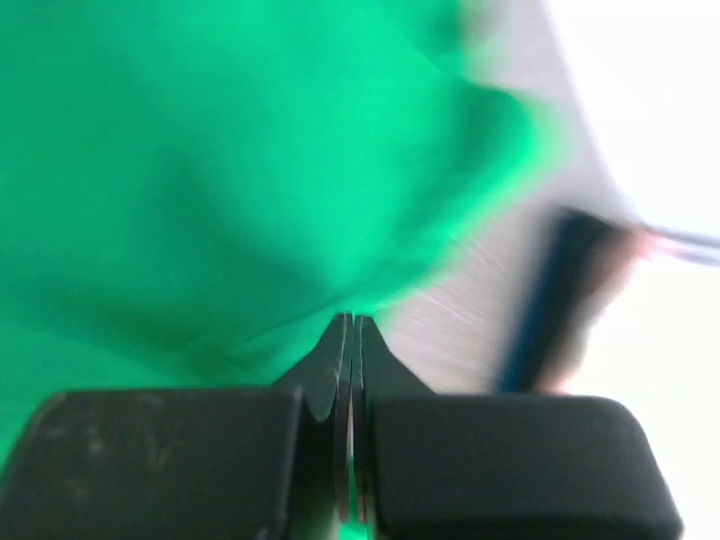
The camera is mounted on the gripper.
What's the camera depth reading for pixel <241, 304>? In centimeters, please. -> 15.9 cm.
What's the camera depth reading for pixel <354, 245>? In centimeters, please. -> 18.3 cm.
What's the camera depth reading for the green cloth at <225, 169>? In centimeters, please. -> 14.3 cm.
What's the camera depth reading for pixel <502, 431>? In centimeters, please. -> 3.2 cm.
